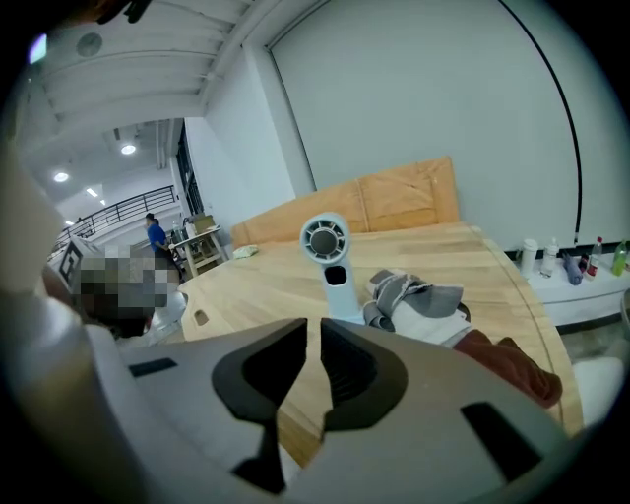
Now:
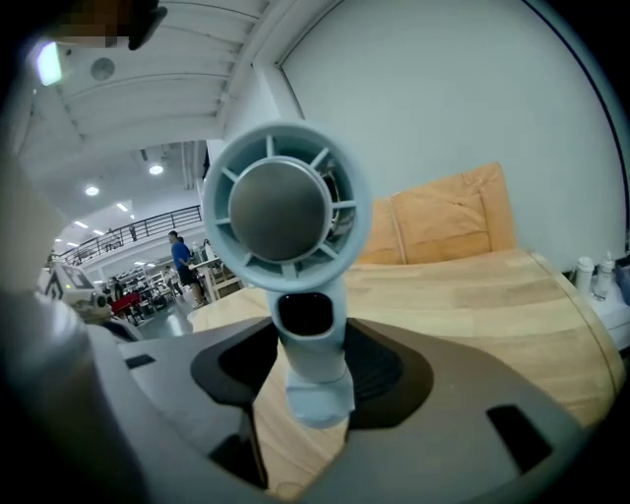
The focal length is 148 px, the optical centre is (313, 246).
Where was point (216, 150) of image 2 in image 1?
[195, 128]
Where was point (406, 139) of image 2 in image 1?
[377, 131]
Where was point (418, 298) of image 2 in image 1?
[373, 251]
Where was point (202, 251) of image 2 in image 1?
[182, 230]
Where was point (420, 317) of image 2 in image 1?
[372, 260]
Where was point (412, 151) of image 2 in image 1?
[382, 141]
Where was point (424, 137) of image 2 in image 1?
[393, 130]
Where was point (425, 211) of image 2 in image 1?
[385, 191]
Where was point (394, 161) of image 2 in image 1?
[365, 149]
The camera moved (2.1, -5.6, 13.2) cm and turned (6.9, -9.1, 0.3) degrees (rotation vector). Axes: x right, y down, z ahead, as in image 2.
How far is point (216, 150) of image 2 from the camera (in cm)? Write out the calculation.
Match in image 1: (195, 128)
Lens distortion: too large to triangulate
Estimated depth: about 213.2 cm
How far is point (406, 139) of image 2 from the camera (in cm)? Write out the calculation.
Match in image 1: (377, 131)
Lens distortion: too large to triangulate
Estimated depth: about 56.6 cm
